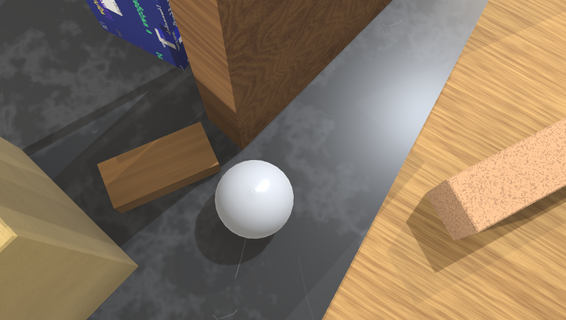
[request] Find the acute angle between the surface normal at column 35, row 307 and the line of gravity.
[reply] 90 deg.
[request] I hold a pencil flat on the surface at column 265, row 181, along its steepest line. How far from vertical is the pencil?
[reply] 67 deg.
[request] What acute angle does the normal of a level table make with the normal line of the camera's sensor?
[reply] 15 deg.
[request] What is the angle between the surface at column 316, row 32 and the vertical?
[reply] 0 deg.
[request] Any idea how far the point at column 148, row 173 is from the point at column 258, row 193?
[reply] 0.070 meters.
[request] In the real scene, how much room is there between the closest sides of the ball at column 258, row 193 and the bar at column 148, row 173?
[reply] 0.009 meters.
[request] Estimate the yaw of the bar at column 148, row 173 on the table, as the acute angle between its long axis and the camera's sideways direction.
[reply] 25 deg.
